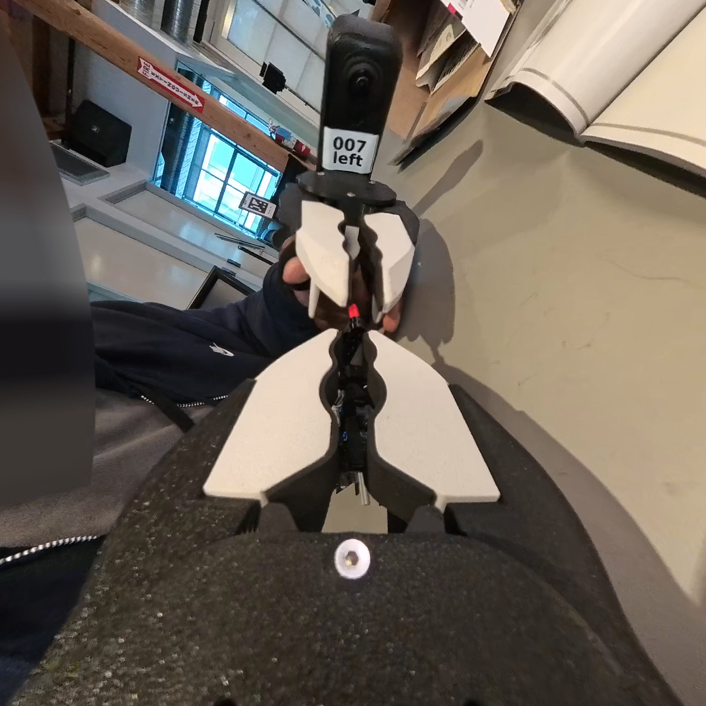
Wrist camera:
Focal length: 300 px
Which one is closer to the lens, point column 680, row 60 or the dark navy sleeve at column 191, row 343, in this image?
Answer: Point column 680, row 60 is the nearer one.
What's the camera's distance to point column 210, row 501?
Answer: I'd say 6.2 centimeters.
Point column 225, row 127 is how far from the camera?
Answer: Maybe 241.4 centimeters.
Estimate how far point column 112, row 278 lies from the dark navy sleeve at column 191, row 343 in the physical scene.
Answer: approx 270.5 centimeters
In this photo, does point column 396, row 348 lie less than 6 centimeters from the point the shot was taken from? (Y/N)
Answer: N
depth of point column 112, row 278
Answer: It's 236.0 centimeters away.
